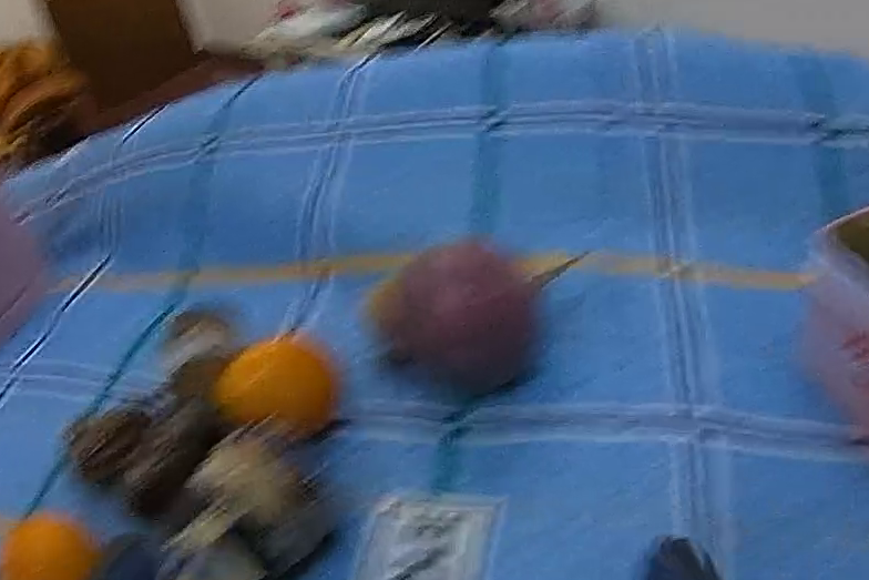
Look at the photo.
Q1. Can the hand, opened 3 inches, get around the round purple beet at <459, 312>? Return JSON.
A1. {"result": true}

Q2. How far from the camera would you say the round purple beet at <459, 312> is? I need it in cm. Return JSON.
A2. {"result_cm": 21.0}

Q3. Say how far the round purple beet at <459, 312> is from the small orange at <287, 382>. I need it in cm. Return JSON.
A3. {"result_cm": 6.2}

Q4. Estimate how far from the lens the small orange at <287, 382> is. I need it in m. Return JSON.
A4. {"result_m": 0.225}

